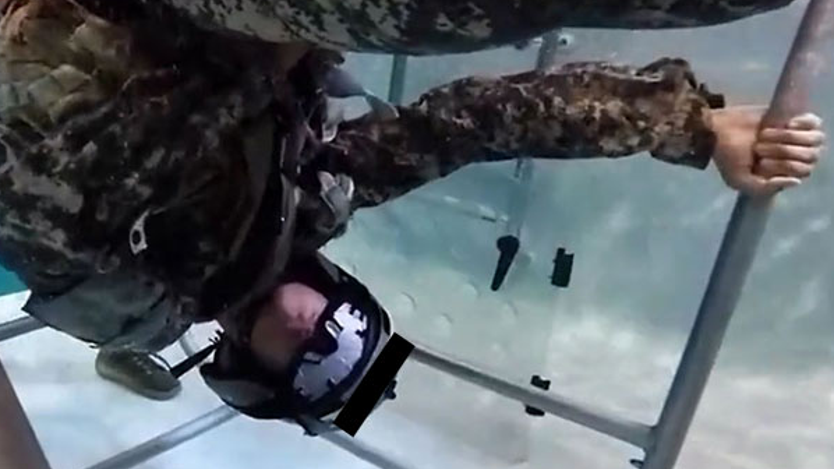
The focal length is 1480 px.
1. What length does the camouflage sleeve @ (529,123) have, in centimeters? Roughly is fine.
about 58 cm
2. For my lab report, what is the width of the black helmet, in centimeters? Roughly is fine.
about 23 cm
